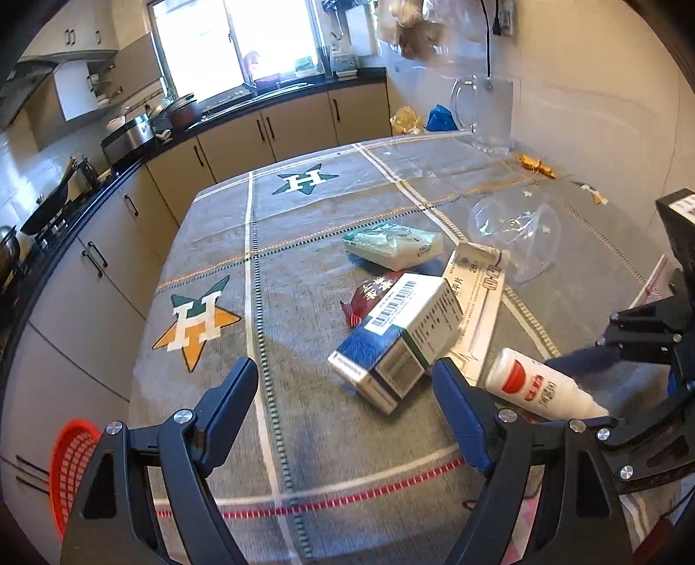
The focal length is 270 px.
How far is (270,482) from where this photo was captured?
12.8cm

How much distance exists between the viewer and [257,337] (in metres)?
0.204

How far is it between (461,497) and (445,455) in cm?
3.0

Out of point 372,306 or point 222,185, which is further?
point 222,185

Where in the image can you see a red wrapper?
[369, 294]

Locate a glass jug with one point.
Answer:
(486, 113)

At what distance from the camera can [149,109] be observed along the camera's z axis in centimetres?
116.5

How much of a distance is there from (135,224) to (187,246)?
104.1 centimetres

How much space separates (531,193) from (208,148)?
1.472m

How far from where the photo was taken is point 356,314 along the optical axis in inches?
7.12

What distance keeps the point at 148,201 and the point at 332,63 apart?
143.6 centimetres

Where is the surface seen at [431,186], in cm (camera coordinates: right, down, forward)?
(11.5, -13.8, 32.8)

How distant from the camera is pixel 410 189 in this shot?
1.071 ft

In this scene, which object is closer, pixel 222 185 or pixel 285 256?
pixel 285 256

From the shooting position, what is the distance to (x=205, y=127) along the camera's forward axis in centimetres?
108.1

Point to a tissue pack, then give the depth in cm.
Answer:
[392, 246], 19.3 cm

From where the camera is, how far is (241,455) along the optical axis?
5.54 inches

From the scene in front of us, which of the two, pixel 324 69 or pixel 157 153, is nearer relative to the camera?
pixel 157 153

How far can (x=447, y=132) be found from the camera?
48.8cm

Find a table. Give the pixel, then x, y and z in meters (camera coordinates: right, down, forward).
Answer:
[304,435], at (-0.026, 0.092, 0.149)

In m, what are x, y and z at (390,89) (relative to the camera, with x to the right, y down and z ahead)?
(0.242, -1.080, 1.135)
